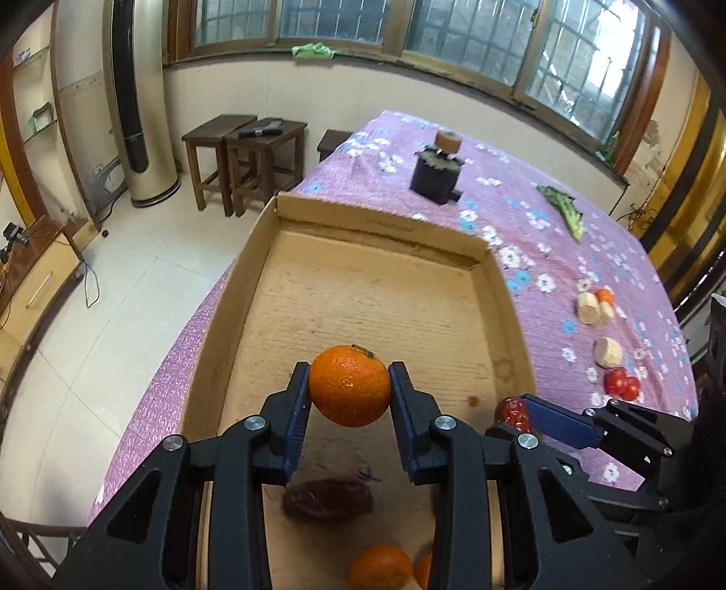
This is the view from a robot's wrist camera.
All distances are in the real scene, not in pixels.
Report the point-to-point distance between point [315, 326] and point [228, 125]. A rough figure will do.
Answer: 140 cm
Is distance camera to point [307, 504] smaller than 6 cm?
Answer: no
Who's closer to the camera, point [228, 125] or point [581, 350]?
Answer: point [581, 350]
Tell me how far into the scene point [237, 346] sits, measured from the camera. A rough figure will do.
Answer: 17 cm
